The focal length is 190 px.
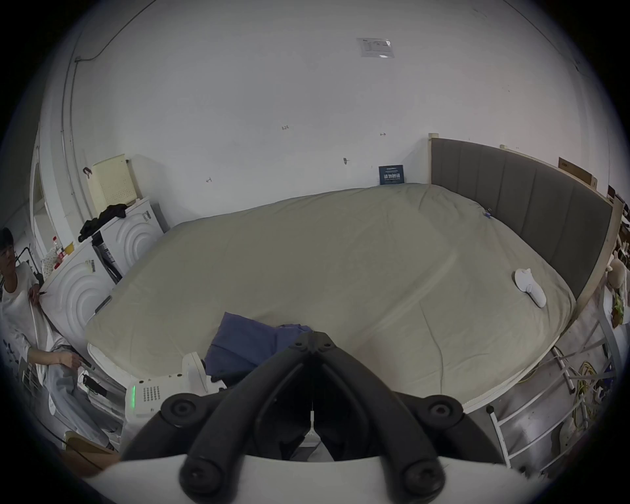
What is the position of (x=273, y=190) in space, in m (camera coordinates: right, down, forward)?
(-0.290, -0.429, 1.220)

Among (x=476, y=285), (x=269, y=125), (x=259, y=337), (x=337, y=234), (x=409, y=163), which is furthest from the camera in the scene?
(x=409, y=163)

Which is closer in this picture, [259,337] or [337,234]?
[259,337]

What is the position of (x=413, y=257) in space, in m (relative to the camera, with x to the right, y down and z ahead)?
(0.282, 0.013, 0.485)

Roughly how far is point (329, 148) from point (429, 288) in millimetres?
1023

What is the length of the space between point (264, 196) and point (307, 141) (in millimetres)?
472

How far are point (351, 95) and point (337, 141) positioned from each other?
326 mm

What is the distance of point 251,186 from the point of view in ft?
3.950

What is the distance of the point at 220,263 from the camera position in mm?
641

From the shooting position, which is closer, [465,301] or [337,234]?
[465,301]

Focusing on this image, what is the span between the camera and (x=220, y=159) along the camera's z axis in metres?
1.089

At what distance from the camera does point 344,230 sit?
0.678m

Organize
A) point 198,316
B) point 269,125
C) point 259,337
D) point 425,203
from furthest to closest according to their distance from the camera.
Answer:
point 269,125 → point 425,203 → point 198,316 → point 259,337

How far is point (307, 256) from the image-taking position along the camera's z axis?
1.910 ft

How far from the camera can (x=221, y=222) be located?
41.28 inches

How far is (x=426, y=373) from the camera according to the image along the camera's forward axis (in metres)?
0.241

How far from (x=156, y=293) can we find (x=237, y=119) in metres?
1.101

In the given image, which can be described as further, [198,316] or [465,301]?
[198,316]

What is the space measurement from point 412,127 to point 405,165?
0.278 metres

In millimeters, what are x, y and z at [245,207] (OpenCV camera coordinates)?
(-513, -331, 1288)

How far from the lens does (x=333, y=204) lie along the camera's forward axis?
0.931 meters

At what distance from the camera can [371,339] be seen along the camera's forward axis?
0.326 m

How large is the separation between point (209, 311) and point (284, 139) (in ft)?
3.477
